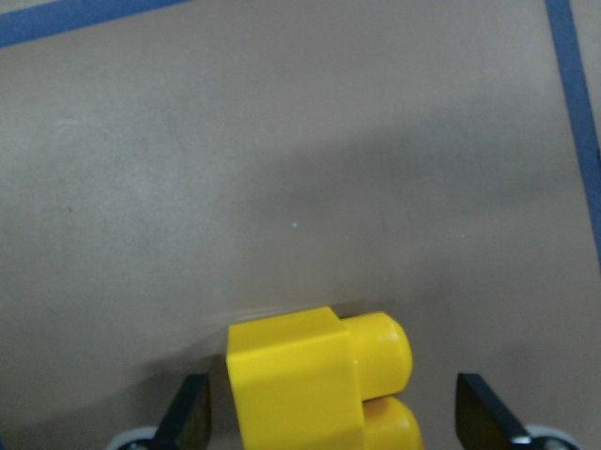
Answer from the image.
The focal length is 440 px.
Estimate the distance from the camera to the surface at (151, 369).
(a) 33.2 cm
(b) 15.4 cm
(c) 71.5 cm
(b)
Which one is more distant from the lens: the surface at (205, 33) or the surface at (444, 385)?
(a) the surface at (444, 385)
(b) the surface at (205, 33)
(a)
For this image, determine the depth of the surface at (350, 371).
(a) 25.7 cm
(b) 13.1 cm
(b)
